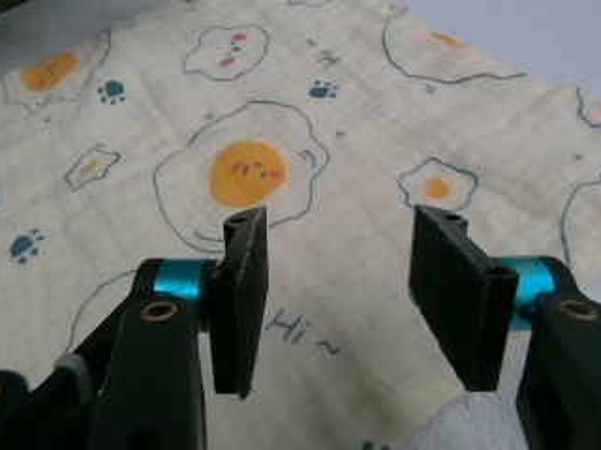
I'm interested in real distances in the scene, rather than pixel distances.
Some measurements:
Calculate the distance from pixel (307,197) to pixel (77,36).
0.225 m
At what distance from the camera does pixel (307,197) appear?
0.171 m
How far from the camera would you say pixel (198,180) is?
0.186 m
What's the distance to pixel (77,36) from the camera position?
0.280 m
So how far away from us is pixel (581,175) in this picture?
0.157 m
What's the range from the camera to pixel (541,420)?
0.065 m
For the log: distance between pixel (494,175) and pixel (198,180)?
0.126 m
